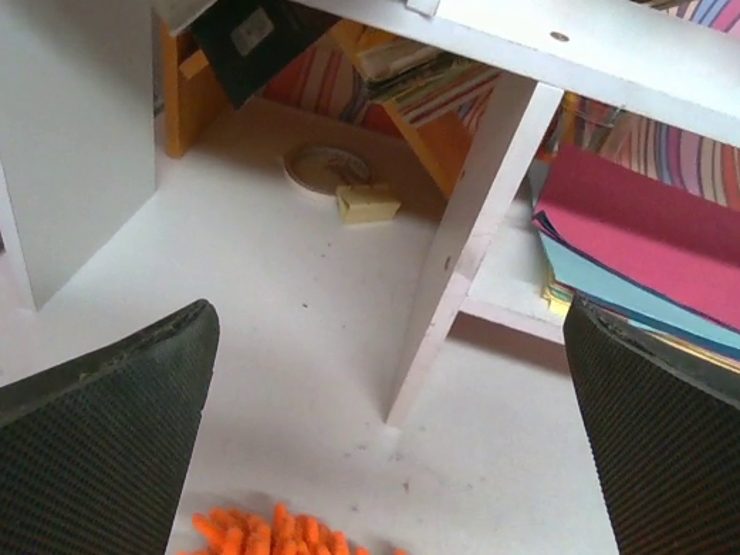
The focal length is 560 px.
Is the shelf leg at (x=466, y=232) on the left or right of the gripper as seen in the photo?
Right
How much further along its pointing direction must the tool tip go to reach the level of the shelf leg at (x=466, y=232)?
97 millimeters
